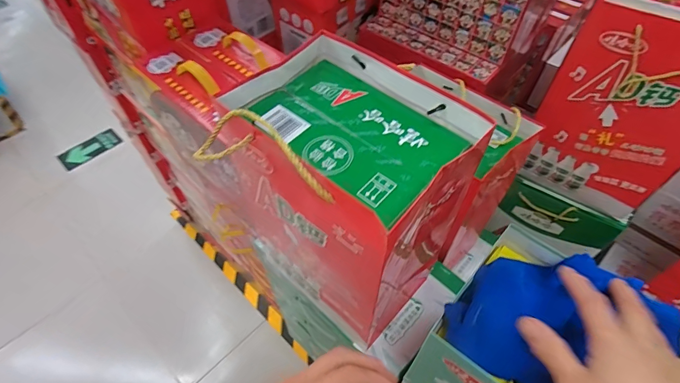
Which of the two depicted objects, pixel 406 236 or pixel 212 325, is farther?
pixel 212 325

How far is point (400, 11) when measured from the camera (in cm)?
71.7

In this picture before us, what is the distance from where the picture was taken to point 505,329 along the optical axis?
1.102 ft

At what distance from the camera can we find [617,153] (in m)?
0.669

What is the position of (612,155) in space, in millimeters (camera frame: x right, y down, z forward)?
(476, -63, 676)

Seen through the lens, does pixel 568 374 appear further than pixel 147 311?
No

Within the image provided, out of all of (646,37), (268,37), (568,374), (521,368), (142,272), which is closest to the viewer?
(568,374)

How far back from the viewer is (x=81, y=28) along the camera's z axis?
34.68 inches

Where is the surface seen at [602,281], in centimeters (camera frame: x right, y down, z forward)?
(25.0, 8.5, 36.7)

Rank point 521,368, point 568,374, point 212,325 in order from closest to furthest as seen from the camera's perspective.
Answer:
point 568,374, point 521,368, point 212,325

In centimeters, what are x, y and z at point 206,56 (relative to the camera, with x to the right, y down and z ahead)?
(-22.1, -22.3, 62.9)

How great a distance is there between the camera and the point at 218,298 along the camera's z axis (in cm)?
165.3

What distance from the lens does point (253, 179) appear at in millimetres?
441

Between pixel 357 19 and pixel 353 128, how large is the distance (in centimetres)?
45.2

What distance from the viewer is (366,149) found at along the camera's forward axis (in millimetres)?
383

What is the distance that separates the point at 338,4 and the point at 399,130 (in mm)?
399

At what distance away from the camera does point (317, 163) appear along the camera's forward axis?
37.3 cm

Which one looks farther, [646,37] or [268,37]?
[268,37]

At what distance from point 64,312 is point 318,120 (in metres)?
1.443

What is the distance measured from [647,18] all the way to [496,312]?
1.599ft

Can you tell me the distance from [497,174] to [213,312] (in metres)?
1.434

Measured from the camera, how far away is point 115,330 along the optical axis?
1.486m

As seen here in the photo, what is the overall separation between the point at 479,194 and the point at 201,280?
134.3 centimetres
